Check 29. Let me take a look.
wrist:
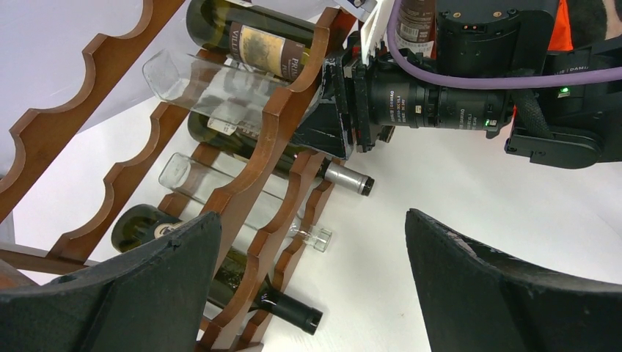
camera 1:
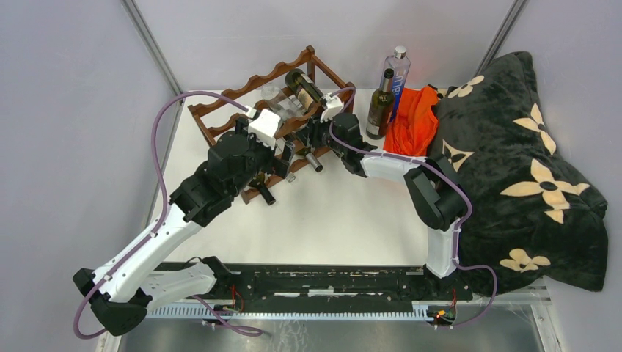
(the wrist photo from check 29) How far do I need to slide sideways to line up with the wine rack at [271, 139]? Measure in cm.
Left 3.2 centimeters

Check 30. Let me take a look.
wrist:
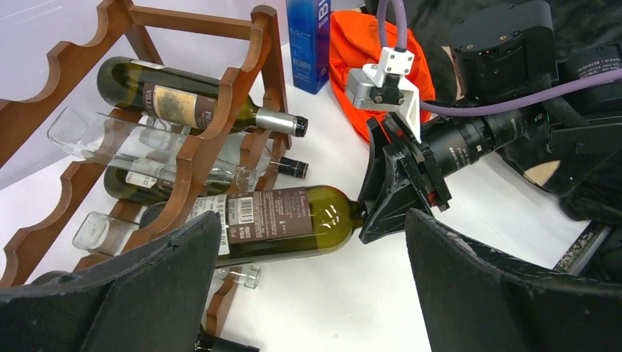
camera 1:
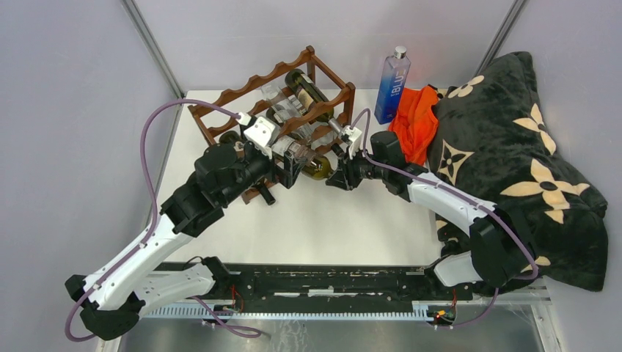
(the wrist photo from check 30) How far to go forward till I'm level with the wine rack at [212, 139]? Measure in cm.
Roughly 14.2 centimeters

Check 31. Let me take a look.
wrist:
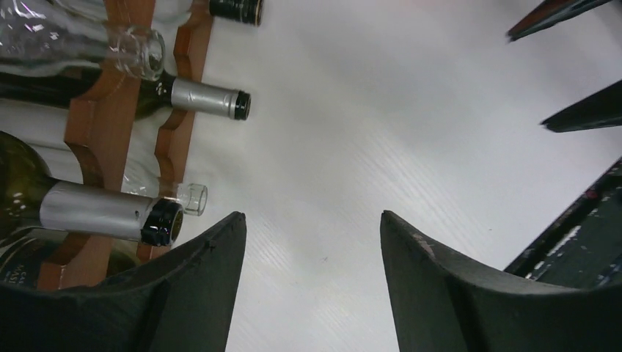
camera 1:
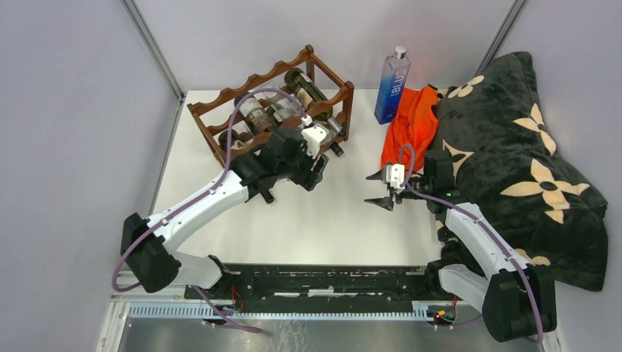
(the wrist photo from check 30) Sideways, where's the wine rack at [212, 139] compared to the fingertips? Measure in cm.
Left 9.7 centimeters

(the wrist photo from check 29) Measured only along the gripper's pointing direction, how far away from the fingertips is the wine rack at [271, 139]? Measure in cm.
Roughly 10.2 centimeters

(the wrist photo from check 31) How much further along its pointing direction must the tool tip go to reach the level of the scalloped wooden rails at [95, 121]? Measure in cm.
Roughly 6.0 centimeters

